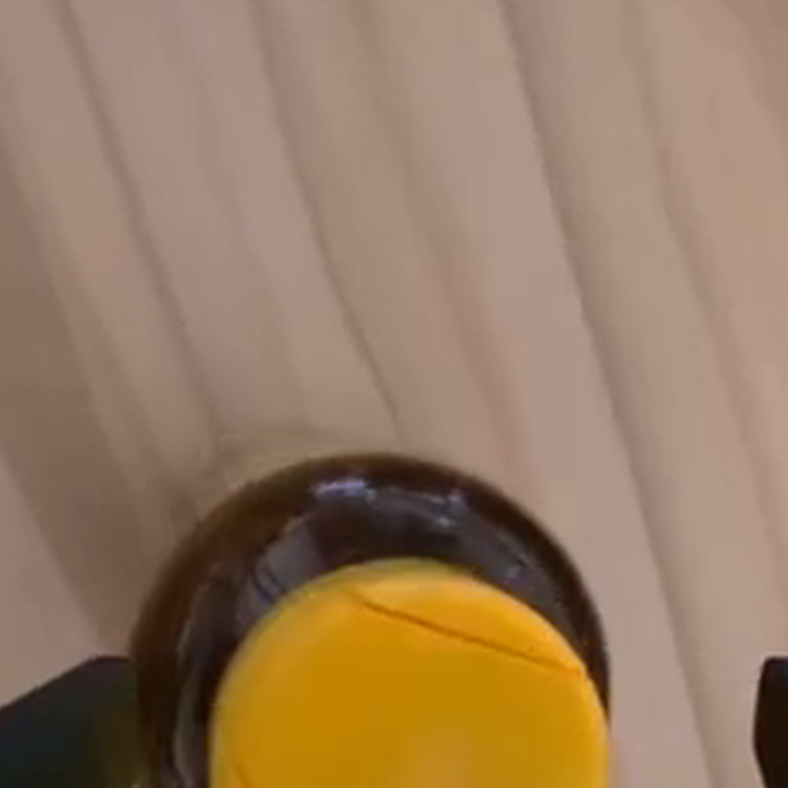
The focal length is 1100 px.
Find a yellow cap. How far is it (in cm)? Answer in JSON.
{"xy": [405, 711], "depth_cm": 12.4}
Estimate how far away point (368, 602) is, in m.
0.12
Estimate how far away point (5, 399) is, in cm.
24.6
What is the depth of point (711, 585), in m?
0.27
